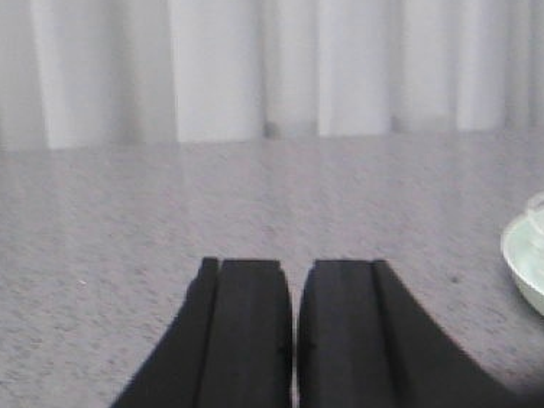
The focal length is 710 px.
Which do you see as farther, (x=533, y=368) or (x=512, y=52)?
(x=512, y=52)

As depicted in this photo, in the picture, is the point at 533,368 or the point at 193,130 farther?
the point at 193,130

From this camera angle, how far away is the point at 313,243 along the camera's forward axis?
0.458 metres

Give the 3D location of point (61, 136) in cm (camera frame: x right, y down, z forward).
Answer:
(-21.5, -6.9, 73.3)

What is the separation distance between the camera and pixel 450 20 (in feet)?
2.309

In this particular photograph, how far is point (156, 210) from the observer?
21.17 inches

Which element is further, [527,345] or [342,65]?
[342,65]

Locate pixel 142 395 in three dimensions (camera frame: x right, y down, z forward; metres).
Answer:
(-0.014, 0.021, 0.080)

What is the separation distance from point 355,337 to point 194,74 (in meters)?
0.637

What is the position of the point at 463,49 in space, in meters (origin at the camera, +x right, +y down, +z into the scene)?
(0.194, -0.155, 0.701)

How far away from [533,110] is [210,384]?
2.410 feet

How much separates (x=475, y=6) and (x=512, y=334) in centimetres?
43.6

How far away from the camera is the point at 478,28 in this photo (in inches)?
26.98

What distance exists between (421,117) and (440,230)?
307mm

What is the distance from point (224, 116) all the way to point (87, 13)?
170 millimetres

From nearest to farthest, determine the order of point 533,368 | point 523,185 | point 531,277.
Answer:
point 533,368 → point 531,277 → point 523,185

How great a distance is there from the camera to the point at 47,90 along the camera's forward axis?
2.360 ft

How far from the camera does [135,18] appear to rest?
720mm

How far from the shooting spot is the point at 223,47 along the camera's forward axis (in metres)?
0.705

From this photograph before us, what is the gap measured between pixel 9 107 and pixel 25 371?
19.08 inches

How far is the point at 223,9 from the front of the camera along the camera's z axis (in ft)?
2.275

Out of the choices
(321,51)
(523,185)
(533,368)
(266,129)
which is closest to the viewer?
(533,368)

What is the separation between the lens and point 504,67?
2.348 feet
